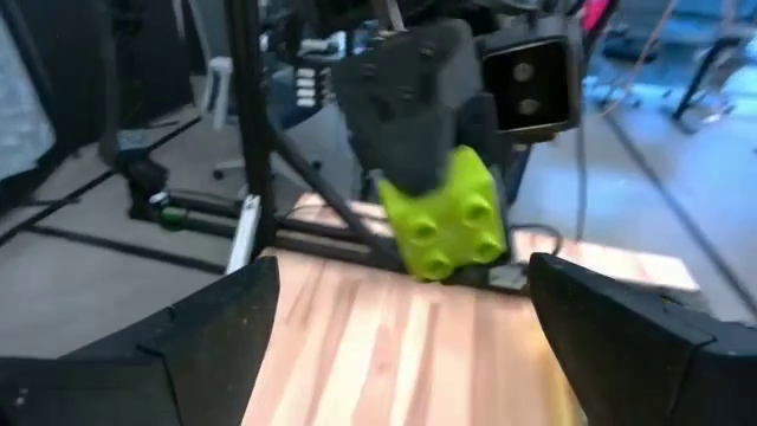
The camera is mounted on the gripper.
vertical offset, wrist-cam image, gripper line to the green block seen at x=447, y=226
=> up 1.4 cm
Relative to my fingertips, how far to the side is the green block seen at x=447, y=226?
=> right 0.9 cm
